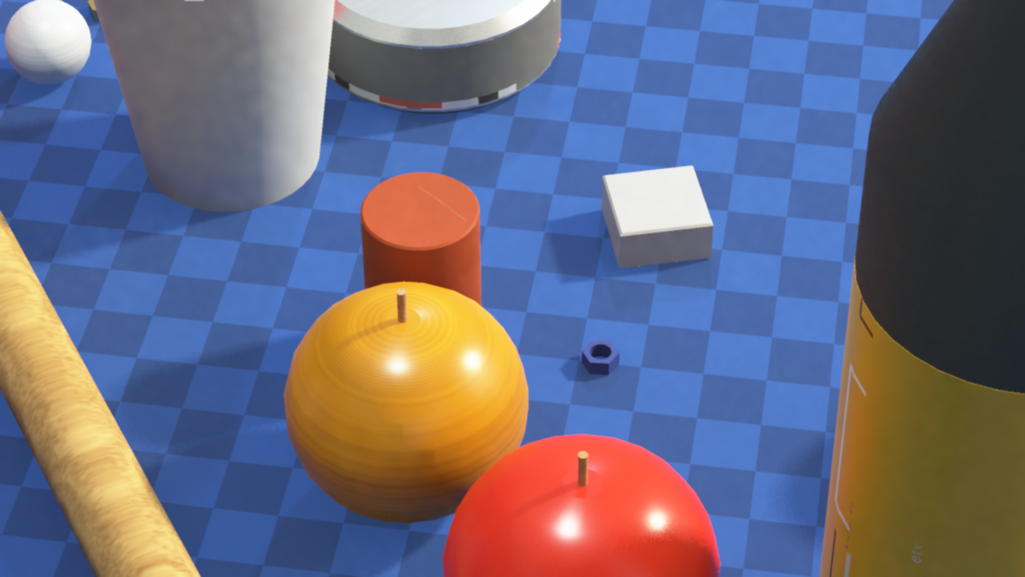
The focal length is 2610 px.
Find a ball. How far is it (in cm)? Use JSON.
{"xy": [47, 42], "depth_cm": 85.6}
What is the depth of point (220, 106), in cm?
79.0
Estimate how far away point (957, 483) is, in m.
0.57
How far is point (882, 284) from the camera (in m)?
0.56
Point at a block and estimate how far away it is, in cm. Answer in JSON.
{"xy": [657, 216], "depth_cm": 80.1}
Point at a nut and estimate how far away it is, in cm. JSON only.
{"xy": [600, 351], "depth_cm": 77.5}
